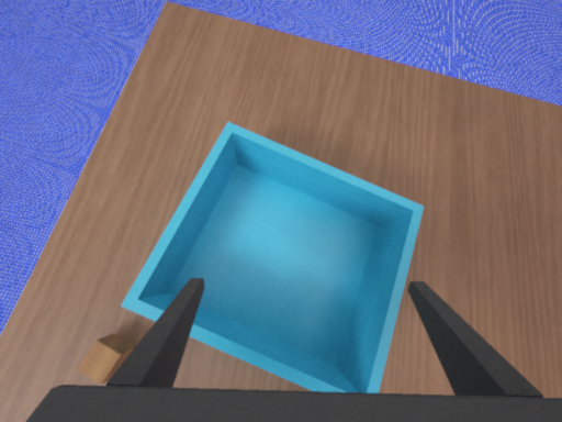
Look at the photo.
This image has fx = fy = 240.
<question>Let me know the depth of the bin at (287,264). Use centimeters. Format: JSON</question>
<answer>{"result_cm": 20.0}</answer>
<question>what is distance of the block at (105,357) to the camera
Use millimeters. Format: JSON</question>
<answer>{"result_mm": 156}</answer>
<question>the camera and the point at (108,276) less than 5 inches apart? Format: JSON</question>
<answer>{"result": false}</answer>
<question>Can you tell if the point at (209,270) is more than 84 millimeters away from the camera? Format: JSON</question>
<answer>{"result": true}</answer>
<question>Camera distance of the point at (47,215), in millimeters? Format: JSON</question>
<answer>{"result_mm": 1011}</answer>
